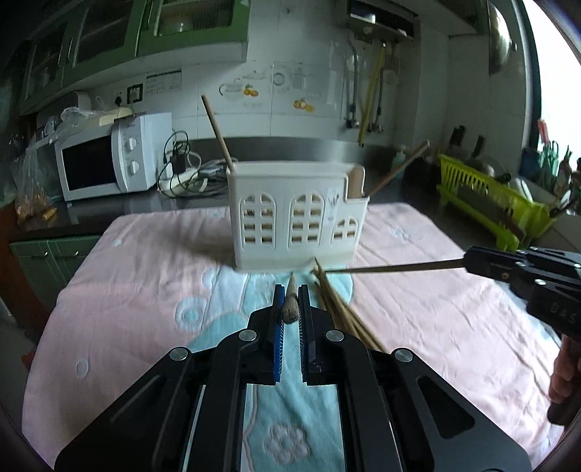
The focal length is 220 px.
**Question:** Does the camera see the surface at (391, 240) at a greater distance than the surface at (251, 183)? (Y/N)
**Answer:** Y

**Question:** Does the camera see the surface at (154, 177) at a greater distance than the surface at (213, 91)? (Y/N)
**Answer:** N

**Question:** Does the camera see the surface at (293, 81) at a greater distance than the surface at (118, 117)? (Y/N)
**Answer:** Y

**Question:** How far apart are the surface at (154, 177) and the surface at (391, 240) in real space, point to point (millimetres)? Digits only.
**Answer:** 720

